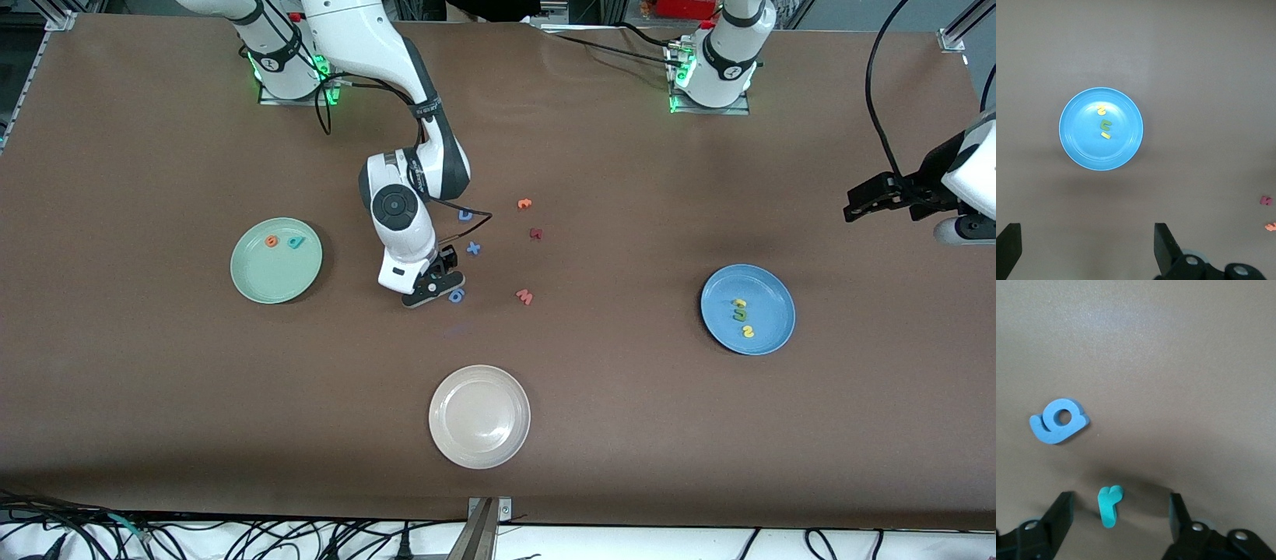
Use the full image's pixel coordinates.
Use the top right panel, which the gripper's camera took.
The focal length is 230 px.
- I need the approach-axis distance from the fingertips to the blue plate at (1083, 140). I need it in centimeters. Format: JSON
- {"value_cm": 39.0}
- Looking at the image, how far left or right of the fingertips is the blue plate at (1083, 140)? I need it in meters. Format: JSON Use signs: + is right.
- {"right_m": -0.037}
